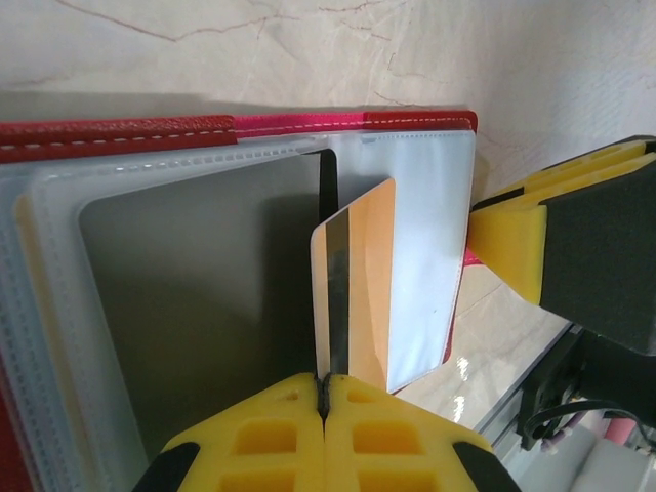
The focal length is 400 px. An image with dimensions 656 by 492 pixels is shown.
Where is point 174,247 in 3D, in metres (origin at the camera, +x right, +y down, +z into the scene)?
(-0.030, 0.000, 0.080)

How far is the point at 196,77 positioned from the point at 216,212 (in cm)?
2.7

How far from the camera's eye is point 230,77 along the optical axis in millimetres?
82

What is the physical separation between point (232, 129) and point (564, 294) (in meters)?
0.11

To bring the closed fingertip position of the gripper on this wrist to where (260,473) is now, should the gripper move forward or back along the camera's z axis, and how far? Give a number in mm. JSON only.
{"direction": "back", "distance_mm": 37}

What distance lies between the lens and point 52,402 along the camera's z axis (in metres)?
0.07

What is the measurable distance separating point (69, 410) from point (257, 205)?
0.176 feet

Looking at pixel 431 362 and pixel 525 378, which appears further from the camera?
pixel 525 378

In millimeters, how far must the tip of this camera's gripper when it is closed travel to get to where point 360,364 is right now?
23

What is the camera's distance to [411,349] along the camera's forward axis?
14.7 centimetres

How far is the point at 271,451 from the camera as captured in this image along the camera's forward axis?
0.07 m

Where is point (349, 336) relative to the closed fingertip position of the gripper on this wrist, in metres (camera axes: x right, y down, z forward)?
(0.006, -0.012, 0.012)

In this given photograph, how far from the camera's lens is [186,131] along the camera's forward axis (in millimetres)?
77

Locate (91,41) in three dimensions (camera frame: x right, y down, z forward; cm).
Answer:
(-3.8, -3.4, 6.5)

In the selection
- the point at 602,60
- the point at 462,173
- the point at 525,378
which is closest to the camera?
the point at 462,173

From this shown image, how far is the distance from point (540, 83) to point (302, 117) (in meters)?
0.14

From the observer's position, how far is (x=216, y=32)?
0.08 metres

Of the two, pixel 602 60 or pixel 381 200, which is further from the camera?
pixel 602 60

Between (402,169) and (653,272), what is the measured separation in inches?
2.97

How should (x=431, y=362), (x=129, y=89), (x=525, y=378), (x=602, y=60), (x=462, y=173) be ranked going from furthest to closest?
(x=525, y=378) → (x=602, y=60) → (x=431, y=362) → (x=462, y=173) → (x=129, y=89)

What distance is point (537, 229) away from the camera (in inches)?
5.01

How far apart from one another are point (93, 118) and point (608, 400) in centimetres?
38.1

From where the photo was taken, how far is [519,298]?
23.2 centimetres

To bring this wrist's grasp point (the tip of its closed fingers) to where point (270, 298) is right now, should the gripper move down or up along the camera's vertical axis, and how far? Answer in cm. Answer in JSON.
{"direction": "up", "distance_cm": 2.2}

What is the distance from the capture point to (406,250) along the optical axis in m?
0.13

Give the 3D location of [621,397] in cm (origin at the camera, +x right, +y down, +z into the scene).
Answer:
(22.7, 11.4, 30.2)

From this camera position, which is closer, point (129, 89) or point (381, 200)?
point (129, 89)
